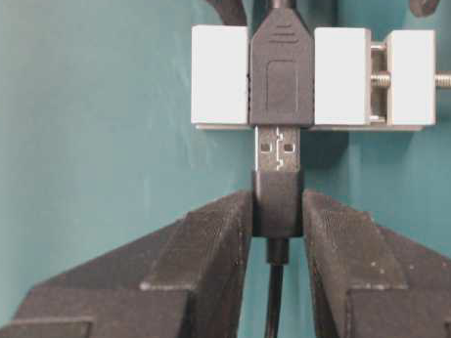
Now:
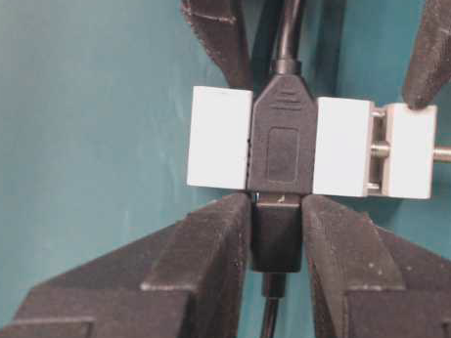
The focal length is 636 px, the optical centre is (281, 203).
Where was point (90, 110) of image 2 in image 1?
[102, 73]
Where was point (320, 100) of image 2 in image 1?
[316, 30]
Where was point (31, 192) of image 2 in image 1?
[53, 156]
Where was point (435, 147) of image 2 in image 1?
[437, 73]
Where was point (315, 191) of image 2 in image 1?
[317, 122]
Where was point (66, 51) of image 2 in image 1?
[74, 18]
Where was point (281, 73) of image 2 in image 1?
[276, 8]
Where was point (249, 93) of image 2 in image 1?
[246, 28]
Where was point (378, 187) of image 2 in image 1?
[383, 119]
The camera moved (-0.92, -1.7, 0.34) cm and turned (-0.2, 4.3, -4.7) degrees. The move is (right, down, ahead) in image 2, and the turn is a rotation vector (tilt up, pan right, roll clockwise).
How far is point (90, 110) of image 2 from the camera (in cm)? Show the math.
Same point in image 1: (102, 73)
Lens distortion: small
With the camera's turn undone = (102, 73) rotated by (0.2, -4.3, 4.7) degrees = (61, 51)
Shift in y = 51 − 110 = -59 px
Pixels from centre = 51 − 203 = -152 px
Depth = (focal length × move down − pixels from centre × move ahead) ÷ shift = (636 × (-1.7) − (-152) × 0.34) ÷ (-59) = (-1081.2 − (-51.68)) ÷ (-59) = -1029.52 ÷ (-59) = 17.4 cm
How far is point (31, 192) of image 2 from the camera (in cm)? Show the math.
Same point in image 1: (53, 156)
Lens distortion: small
With the camera's turn undone = (53, 156) rotated by (0.2, -4.3, 4.7) degrees = (2, 131)
Shift in y = 131 − 192 = -61 px
Pixels from centre = 131 − 203 = -72 px
Depth = (focal length × move down − pixels from centre × move ahead) ÷ shift = (636 × (-1.7) − (-72) × 0.34) ÷ (-61) = (-1081.2 − (-24.48)) ÷ (-61) = -1056.72 ÷ (-61) = 17.3 cm
